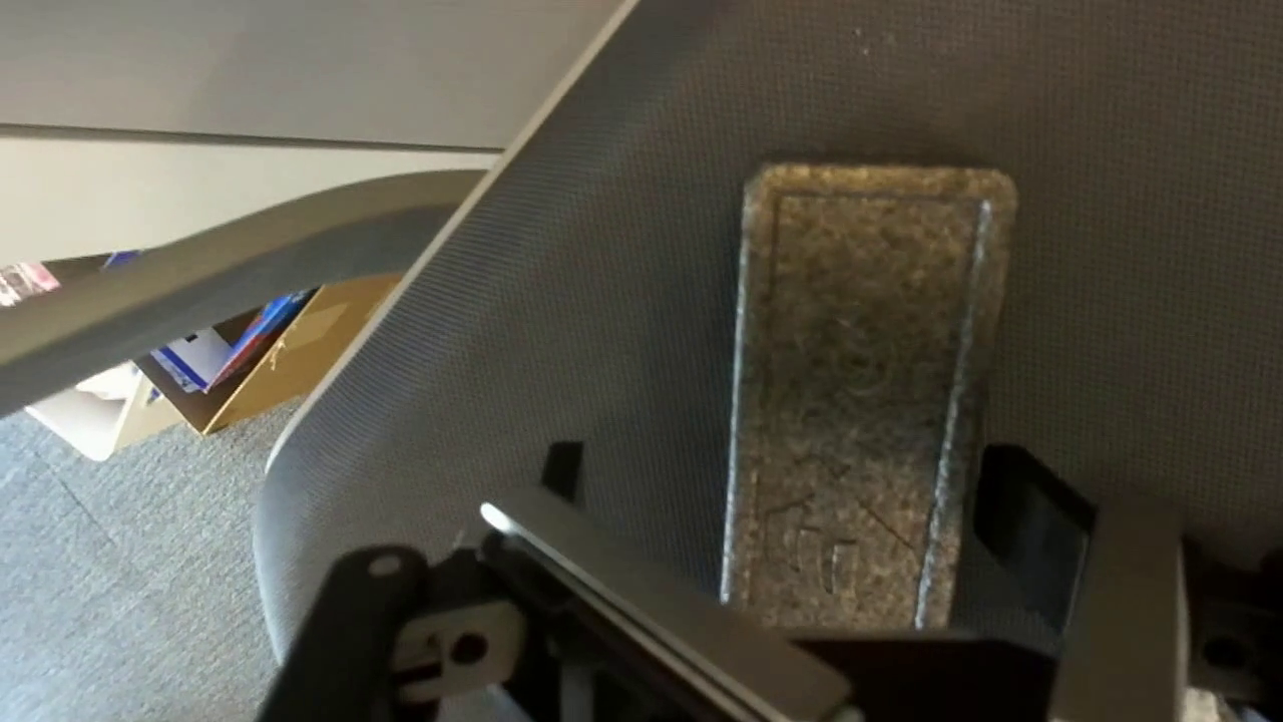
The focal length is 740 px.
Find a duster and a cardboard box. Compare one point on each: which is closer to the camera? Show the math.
Duster: at (853, 381), depth: about 15.6 cm
Cardboard box: at (290, 365), depth: about 85.1 cm
Compare the depths: 15.6 < 85.1
Answer: duster
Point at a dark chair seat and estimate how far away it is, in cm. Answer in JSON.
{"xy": [562, 331], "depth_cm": 18.7}
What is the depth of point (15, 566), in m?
1.313
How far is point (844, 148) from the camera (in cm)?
16.2
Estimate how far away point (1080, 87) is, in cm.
14.9
